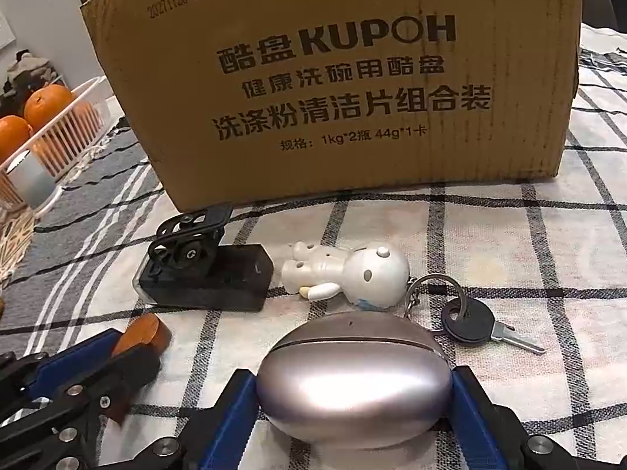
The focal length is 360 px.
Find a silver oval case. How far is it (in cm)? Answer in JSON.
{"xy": [356, 378], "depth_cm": 10.0}
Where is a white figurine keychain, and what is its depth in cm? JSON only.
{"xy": [373, 275], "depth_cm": 13.2}
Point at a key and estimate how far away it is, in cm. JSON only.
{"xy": [477, 328], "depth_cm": 13.2}
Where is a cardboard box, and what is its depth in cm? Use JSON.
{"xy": [392, 39], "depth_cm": 12.4}
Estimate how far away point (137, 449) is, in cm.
12.6
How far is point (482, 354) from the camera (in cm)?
13.0
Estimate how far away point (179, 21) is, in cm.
11.4
